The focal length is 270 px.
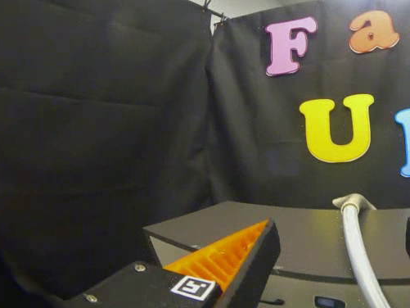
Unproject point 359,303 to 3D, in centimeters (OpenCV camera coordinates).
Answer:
(16.7, 24.7, 27.2)

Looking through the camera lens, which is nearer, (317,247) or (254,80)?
(317,247)

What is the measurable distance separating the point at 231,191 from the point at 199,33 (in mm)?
912

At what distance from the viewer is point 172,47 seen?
1168 mm

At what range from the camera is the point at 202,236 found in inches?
21.03

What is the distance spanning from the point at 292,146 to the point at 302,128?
0.326ft

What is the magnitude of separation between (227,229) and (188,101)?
0.818m

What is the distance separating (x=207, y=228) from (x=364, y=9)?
1183 millimetres

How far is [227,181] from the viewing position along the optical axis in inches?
48.36

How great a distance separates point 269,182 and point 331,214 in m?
0.578

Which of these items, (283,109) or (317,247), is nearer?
(317,247)

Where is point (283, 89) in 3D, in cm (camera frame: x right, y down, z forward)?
(33.9, -32.4, 111.0)

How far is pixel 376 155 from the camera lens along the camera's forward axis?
860 millimetres

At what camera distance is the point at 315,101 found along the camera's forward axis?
40.54 inches

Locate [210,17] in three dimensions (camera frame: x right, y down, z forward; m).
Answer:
(-0.043, -0.844, 1.346)

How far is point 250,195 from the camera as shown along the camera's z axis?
117.2 centimetres

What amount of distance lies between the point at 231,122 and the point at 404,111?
2.434 feet

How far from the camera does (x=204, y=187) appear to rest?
48.73 inches

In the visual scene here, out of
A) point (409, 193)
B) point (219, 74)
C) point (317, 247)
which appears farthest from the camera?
point (219, 74)

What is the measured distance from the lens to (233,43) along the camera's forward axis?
123.4 cm

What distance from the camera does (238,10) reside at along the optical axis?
79.72 inches

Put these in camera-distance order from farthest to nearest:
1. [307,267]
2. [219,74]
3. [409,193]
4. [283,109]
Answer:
[219,74] > [283,109] > [409,193] > [307,267]

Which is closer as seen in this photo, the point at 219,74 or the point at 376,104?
the point at 376,104
